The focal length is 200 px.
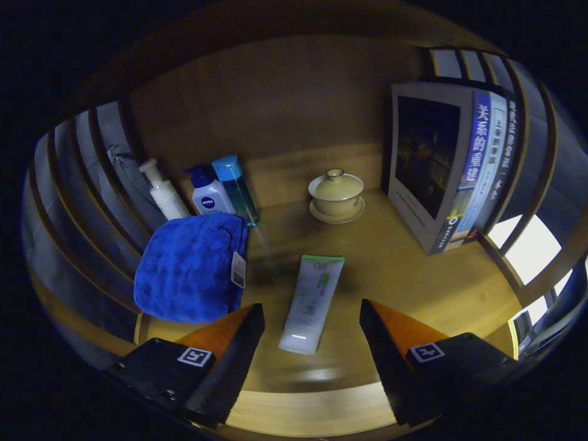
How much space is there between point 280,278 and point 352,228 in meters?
0.16

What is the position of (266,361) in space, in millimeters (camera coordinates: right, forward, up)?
(-42, 198, -208)

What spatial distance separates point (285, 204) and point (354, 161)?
0.596 feet

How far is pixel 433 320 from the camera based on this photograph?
19.3cm

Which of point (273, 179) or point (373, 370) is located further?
point (273, 179)

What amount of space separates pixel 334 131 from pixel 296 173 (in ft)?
0.40

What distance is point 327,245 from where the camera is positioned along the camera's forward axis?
0.33 meters

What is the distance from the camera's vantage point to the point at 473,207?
19.9 centimetres

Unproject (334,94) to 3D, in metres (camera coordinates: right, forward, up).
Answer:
(0.064, 0.282, 0.255)

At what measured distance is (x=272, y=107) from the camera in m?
0.30

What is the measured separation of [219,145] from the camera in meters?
0.34

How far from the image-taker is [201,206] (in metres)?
0.36

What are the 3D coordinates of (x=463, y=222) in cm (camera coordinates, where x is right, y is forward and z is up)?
(25.1, 22.1, 0.0)

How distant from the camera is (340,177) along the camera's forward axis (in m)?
0.33

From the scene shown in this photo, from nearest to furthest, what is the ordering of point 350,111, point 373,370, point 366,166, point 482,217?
point 373,370
point 482,217
point 350,111
point 366,166

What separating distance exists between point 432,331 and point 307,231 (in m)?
0.30

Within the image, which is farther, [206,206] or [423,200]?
[206,206]

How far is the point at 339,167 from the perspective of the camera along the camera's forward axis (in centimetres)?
39.5

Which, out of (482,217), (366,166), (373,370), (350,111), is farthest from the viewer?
(366,166)

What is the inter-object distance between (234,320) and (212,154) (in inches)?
13.51

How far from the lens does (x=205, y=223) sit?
313mm

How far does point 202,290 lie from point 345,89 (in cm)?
42.5

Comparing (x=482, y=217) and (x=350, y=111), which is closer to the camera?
(x=482, y=217)
